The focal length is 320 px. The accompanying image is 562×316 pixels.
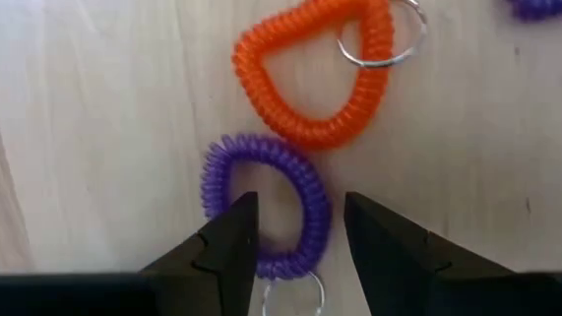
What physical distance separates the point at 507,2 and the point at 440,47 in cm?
2.0

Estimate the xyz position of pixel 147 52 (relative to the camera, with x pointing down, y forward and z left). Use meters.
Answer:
(-0.038, 0.114, 0.049)

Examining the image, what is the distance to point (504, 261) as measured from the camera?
0.339 feet

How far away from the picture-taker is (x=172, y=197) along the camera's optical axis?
124mm

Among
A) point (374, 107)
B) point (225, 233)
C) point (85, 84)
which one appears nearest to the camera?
point (225, 233)

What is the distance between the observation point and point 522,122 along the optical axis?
94 mm

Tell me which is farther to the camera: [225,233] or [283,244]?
[283,244]

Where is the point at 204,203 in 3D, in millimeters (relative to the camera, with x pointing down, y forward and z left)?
(17, 117, 28)

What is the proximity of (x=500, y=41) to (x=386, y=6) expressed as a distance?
34 millimetres

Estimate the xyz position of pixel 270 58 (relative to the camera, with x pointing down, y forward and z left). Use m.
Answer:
(-0.033, 0.105, 0.004)

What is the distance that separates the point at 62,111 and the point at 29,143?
0.024 metres

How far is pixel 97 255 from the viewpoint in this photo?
0.138 metres

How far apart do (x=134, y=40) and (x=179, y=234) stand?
0.075 meters

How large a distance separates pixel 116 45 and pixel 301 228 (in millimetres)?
95

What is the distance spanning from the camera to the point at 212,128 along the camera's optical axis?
0.114 metres

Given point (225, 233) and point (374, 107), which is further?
point (374, 107)

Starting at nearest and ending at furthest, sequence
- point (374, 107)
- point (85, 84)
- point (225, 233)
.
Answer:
point (225, 233) → point (374, 107) → point (85, 84)

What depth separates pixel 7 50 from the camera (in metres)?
0.126

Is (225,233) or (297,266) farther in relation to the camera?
(297,266)

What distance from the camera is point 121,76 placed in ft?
0.386

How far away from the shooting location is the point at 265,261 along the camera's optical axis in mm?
114

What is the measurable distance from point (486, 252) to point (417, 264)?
0.057 m

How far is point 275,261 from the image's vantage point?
0.113m
